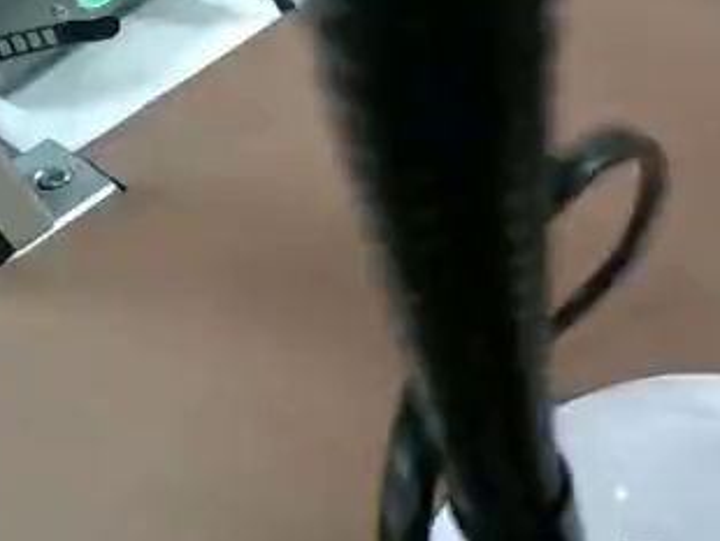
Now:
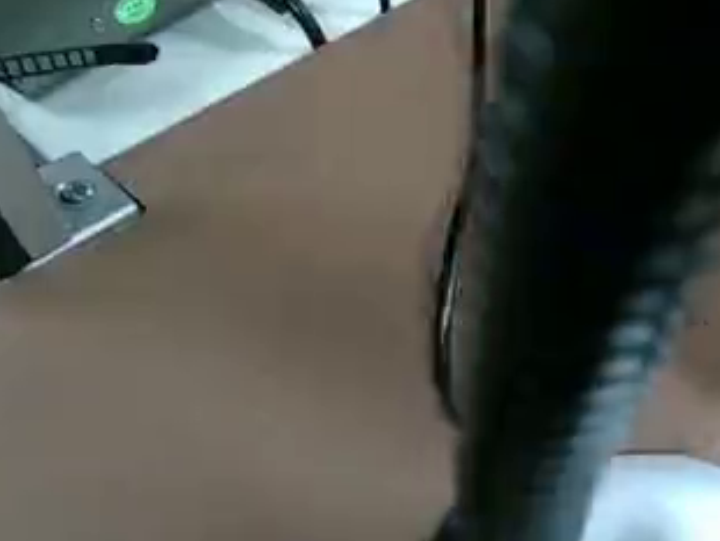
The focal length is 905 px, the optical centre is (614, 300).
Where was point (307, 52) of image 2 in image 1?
[277, 18]
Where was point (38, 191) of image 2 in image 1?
[15, 182]
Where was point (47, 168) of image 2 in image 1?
[22, 159]
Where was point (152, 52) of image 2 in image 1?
[113, 25]
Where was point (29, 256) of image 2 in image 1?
[12, 246]
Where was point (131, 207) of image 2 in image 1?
[111, 188]
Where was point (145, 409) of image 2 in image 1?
[146, 386]
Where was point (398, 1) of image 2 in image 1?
out of view
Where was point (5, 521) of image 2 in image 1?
[17, 510]
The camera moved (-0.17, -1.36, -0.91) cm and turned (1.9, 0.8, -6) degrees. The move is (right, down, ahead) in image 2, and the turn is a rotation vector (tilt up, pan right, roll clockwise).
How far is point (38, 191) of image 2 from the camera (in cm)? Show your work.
Match in image 1: (15, 182)
Lens distortion: too large to triangulate
Depth ≈ 27.7 cm
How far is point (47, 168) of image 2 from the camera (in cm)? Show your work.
Match in image 1: (22, 159)
Lens distortion: too large to triangulate
Depth ≈ 32.3 cm
